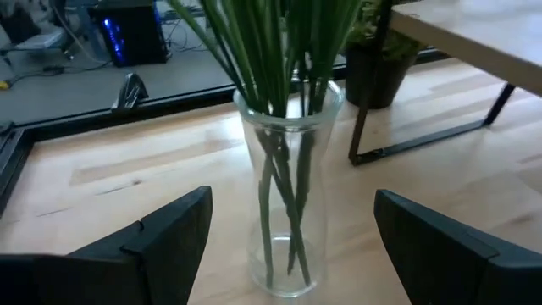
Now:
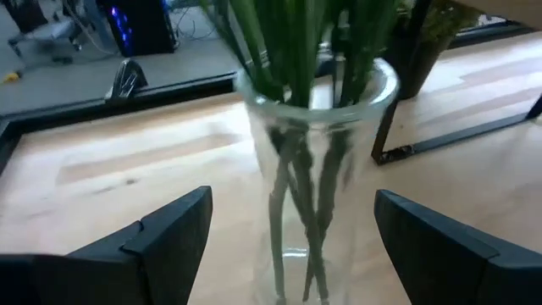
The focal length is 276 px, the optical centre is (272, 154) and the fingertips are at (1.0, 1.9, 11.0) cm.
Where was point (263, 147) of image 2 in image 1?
[254, 147]
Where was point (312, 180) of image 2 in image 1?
[291, 169]
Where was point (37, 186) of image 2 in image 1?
[52, 188]
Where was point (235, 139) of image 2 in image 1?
[230, 144]
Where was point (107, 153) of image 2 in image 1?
[115, 158]
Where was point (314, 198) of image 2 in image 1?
[293, 184]
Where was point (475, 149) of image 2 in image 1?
[440, 151]
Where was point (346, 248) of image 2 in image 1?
[320, 228]
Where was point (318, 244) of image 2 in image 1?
[296, 221]
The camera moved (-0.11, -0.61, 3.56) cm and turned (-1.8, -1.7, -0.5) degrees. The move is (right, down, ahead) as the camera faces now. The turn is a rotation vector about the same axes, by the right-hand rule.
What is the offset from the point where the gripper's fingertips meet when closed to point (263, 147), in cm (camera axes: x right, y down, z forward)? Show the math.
In image 1: (254, 147)
Lens distortion: small
With the camera's turn undone = (254, 147) rotated by (1.8, 1.7, 0.5) degrees = (262, 138)
Parallax in y = 138 - 147 = -9 px, too small to triangulate
Depth ~ 8.8 cm
Right of the camera = (x - centre x) * depth / focal length = (263 - 272) * 8.8 / 276 = -0.3 cm
Down from the camera = (y - centre y) * depth / focal length = (147 - 154) * 8.8 / 276 = -0.2 cm
Offset = (right, down, depth) - fingertips = (-0.3, -0.2, 8.8) - (1.0, 1.9, 11.0) = (-1.3, -2.1, -2.2) cm
If I closed now, would that point be between the fingertips? no
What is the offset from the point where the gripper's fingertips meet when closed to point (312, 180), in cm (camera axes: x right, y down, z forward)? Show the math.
In image 1: (291, 169)
Lens distortion: small
With the camera's turn undone = (291, 169) rotated by (1.8, 1.7, 0.5) degrees = (299, 161)
Parallax in y = 161 - 180 = -19 px
Pixels from centre = 161 - 154 = 7 px
Depth = (focal length * move down - pixels from centre * move ahead) / parallax = (276 * (-0.61) - 7 * 3.56) / (-19) = (-168.36 - 24.92) / (-19) = -193.28 / (-19) = 10.2 cm
Right of the camera = (x - centre x) * depth / focal length = (312 - 272) * 10.2 / 276 = 1.5 cm
Down from the camera = (y - centre y) * depth / focal length = (180 - 154) * 10.2 / 276 = 1.0 cm
Offset = (right, down, depth) - fingertips = (1.5, 1.0, 10.2) - (1.0, 1.9, 11.0) = (0.5, -0.9, -0.8) cm
If I closed now, would that point be between the fingertips? maybe
